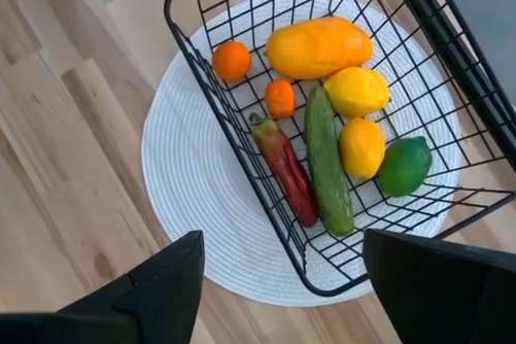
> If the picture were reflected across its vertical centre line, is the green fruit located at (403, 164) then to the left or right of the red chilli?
left
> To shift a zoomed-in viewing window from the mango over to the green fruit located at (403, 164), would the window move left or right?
right
